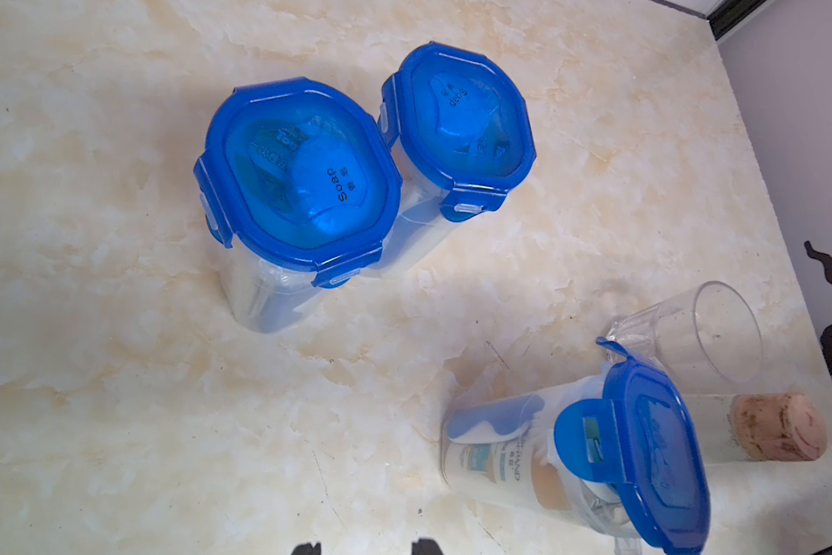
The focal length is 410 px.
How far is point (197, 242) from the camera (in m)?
0.297
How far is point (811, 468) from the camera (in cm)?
47.7
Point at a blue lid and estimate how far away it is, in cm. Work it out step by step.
Pixel: (297, 176)
Edges: (206, 136), (395, 216)
Apparent size = √((395 - 206)² + (216 - 136)²) = 205 px
Real size ≈ 8.4 cm
Distance = focal length × real size / apparent size = 410 × 8.4 / 205 = 16.8 cm
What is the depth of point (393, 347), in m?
0.333
